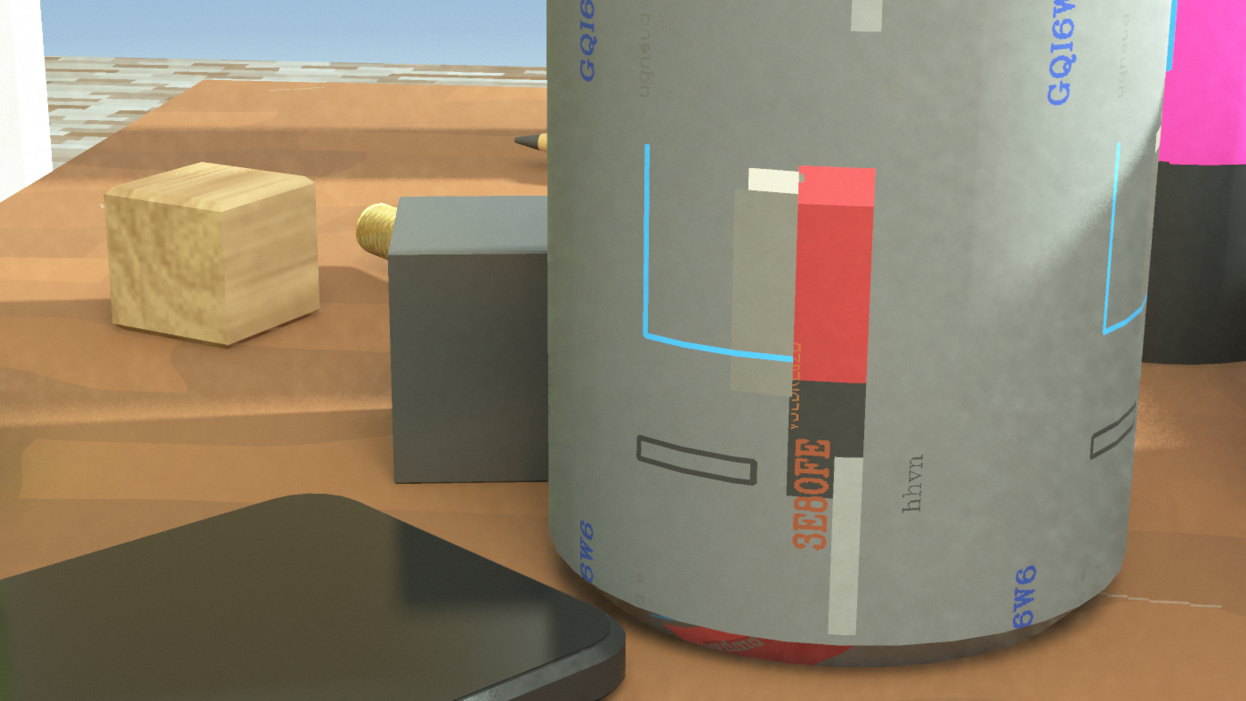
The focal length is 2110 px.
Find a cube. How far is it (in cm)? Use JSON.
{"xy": [212, 253], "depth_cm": 41.3}
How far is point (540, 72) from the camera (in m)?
4.74
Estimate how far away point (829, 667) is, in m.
0.28
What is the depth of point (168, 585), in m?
0.29
